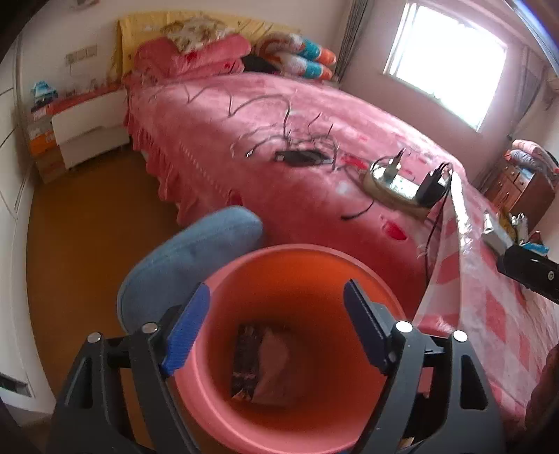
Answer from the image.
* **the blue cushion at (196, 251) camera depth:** 0.24 metres
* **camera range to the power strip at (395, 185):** 0.40 metres
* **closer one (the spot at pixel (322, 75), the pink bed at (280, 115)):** the pink bed at (280, 115)
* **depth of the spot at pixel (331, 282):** 0.24 metres
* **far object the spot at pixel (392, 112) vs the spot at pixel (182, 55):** the spot at pixel (392, 112)
